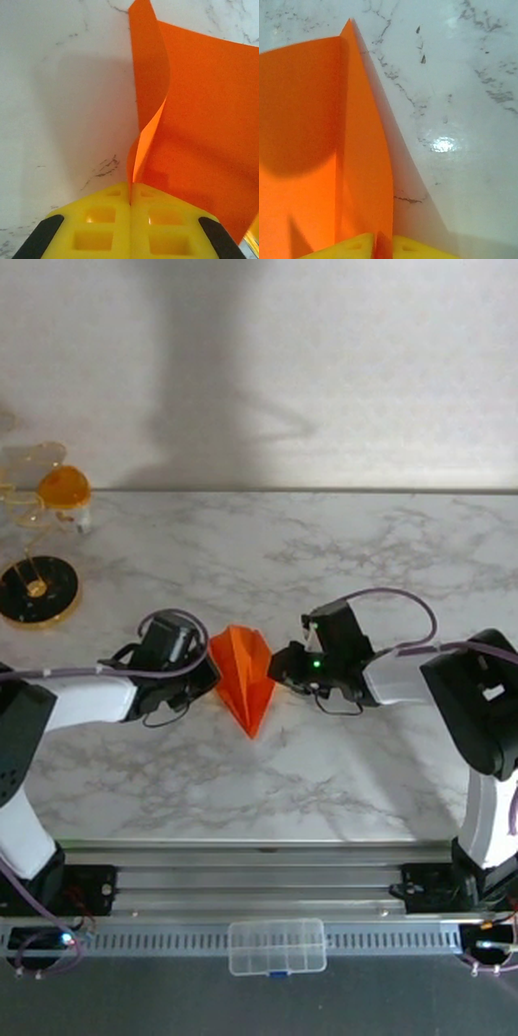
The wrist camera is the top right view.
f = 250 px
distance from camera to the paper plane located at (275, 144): 10.0 cm.
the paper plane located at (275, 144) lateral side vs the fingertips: Left.
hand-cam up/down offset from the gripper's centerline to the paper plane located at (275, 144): Up: 3.3 cm.
